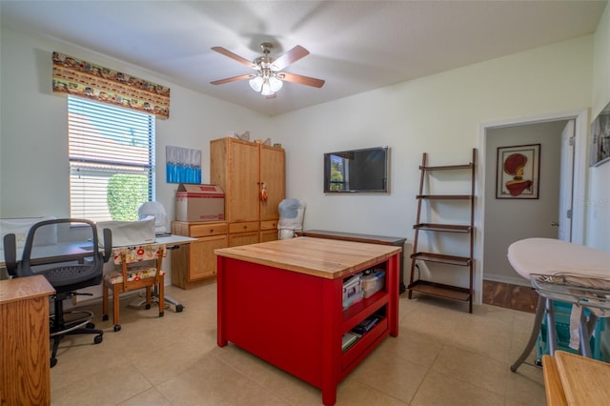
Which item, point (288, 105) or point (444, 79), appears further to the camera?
point (288, 105)

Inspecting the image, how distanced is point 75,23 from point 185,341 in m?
2.93

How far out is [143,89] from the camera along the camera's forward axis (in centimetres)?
326

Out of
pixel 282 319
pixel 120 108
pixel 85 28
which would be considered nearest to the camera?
pixel 282 319

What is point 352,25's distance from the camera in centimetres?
236

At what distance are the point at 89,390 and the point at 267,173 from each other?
332 cm

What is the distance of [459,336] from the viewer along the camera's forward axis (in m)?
2.31

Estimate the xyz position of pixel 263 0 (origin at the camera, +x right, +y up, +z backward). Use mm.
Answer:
(-320, 1562, -2068)

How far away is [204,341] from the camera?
220 centimetres

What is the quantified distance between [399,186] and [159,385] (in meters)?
3.20

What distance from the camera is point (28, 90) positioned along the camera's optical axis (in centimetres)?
256

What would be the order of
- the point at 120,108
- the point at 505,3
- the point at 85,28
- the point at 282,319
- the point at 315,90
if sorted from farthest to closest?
1. the point at 315,90
2. the point at 120,108
3. the point at 85,28
4. the point at 505,3
5. the point at 282,319

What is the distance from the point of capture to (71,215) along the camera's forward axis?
2.85 meters

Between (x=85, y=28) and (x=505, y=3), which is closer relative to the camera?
(x=505, y=3)

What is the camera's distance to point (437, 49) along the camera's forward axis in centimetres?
272

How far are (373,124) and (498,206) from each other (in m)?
2.26

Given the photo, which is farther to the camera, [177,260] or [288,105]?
[288,105]

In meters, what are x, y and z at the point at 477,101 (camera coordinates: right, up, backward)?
(1.96, 1.15, -3.04)

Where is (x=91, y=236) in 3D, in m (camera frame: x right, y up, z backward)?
(-2.26, -0.36, -2.83)

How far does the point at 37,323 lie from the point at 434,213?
3.62 meters

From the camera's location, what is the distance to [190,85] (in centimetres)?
366

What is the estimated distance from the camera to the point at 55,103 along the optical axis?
2709mm

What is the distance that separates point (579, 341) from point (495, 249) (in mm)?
3077
